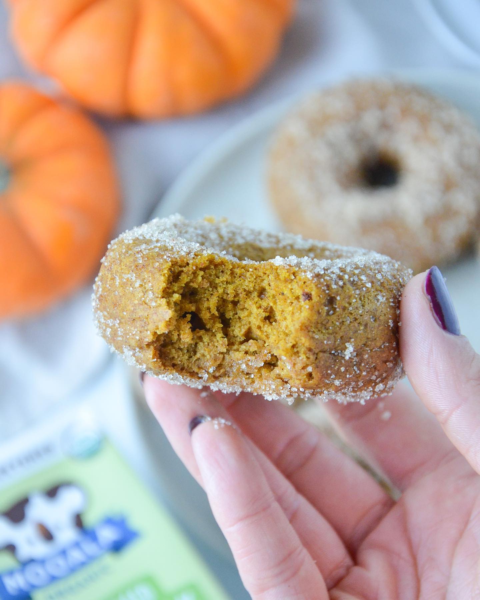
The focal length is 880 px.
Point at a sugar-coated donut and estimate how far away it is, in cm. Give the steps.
Location: (251, 311)
Edge pixels: (95, 284), (397, 335)
Size in the image = sqrt((397 - 95)^2 + (335 - 284)^2) = 306 px
Physical size ≈ 7.2 cm
Depth = focal length * physical size / size in the image = 880 * 7.2 / 306 = 20.7 cm
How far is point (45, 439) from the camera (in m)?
0.30
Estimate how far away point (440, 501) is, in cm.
24.8
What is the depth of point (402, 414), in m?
0.27
